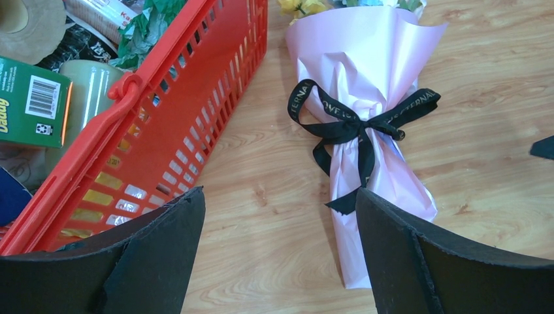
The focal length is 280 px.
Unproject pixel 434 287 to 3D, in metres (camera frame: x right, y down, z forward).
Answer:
(0.040, 0.034, 0.074)

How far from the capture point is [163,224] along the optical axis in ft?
0.312

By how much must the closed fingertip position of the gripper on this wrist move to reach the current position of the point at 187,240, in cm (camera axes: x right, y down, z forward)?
(-3.9, 1.7, -3.0)

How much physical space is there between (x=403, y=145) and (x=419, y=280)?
380 millimetres

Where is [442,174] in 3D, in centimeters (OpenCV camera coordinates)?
(23.3, 2.2, 40.7)

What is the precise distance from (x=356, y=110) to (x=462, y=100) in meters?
0.208

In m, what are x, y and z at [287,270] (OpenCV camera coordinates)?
(0.007, 0.145, 0.370)

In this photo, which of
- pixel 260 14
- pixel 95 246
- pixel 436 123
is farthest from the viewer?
pixel 436 123

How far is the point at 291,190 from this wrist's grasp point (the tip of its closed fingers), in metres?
0.264

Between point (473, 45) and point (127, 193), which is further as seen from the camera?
point (473, 45)

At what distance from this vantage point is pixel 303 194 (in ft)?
1.339

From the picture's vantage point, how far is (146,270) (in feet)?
0.275

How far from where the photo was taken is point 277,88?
48.3cm

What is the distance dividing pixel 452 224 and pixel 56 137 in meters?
0.475

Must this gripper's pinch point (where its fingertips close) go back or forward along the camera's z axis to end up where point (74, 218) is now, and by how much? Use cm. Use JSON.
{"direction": "forward", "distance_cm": 5.6}

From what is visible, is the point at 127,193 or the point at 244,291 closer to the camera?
the point at 127,193

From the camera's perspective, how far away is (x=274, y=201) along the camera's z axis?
16.00 inches

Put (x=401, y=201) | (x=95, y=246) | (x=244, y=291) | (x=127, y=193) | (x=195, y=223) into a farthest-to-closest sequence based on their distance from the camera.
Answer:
(x=244, y=291)
(x=401, y=201)
(x=127, y=193)
(x=195, y=223)
(x=95, y=246)

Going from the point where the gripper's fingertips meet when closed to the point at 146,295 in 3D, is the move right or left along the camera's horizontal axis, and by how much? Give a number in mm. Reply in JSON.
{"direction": "left", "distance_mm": 39}

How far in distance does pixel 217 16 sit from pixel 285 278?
0.319 metres

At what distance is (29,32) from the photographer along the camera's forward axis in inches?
11.50

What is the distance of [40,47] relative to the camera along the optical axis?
0.303 metres

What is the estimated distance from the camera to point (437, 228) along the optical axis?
94mm

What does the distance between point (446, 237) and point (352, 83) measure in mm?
322

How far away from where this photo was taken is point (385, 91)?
36.7 centimetres

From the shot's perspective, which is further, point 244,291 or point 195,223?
point 244,291

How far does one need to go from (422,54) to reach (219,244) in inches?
14.79
